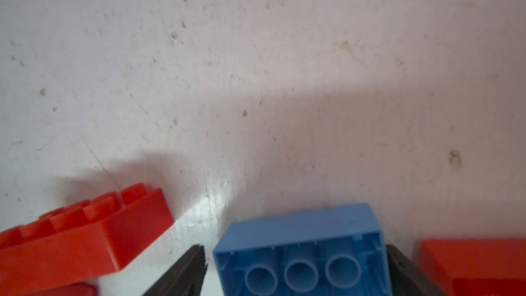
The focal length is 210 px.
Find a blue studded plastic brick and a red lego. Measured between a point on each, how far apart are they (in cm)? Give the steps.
Blue studded plastic brick: at (334, 265), depth: about 8.1 cm
Red lego: at (83, 241), depth: about 7.9 cm
Gap in the image plane: about 9.4 cm
Depth gap = 8.1 - 7.9 = 0.2 cm
Total distance = sqrt(gap in the image plane^2 + depth gap^2) = sqrt(9.4^2 + 0.2^2) = 9.4 cm
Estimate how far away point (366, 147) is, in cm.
9.4
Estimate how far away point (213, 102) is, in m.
0.097
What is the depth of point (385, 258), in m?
0.076
